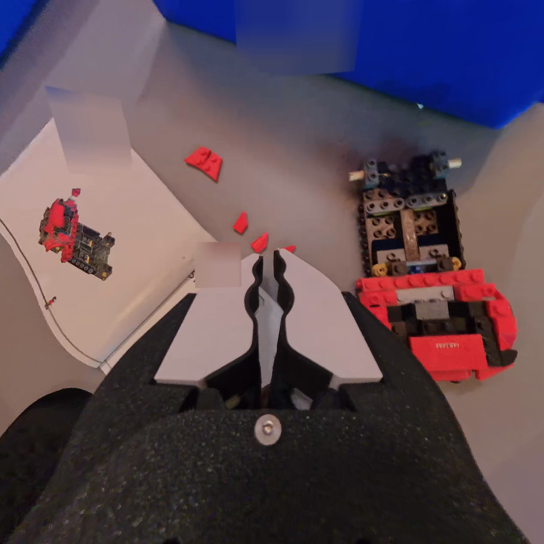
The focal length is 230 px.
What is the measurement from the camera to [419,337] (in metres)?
0.12

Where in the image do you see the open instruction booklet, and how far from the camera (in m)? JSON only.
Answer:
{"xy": [117, 265], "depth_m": 0.164}

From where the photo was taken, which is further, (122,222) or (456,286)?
(122,222)

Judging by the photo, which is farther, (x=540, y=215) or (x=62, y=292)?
(x=62, y=292)

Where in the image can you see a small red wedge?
(289, 248)

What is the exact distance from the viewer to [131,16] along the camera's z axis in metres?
0.20

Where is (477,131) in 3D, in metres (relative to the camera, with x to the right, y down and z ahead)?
(0.132, -0.091, 0.147)

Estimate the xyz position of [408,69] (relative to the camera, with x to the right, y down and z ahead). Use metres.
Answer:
(0.077, -0.113, 0.128)

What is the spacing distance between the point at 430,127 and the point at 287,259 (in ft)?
0.45

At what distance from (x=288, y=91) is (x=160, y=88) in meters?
0.11

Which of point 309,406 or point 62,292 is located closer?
point 309,406

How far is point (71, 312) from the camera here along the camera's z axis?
0.535ft

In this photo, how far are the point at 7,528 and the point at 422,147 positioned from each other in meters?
0.37

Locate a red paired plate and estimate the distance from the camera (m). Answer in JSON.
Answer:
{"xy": [206, 161], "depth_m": 0.172}

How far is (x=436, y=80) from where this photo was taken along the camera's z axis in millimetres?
126

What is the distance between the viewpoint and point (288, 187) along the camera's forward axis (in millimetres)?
163

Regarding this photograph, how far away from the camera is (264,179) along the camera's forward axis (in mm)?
166

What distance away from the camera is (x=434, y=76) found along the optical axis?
0.12 meters

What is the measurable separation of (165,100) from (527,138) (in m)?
0.26

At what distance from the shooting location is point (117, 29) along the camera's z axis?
0.648 ft
